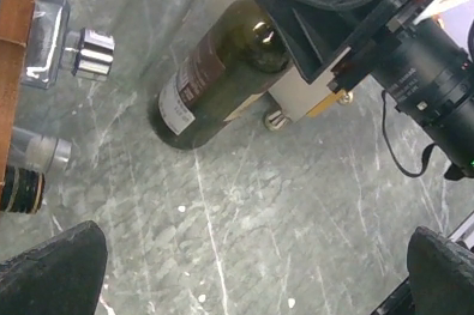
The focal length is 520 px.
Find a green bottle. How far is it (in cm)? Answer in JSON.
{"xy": [237, 62], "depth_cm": 42.6}
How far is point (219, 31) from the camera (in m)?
0.423
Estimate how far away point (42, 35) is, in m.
0.321
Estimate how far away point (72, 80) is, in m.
0.531
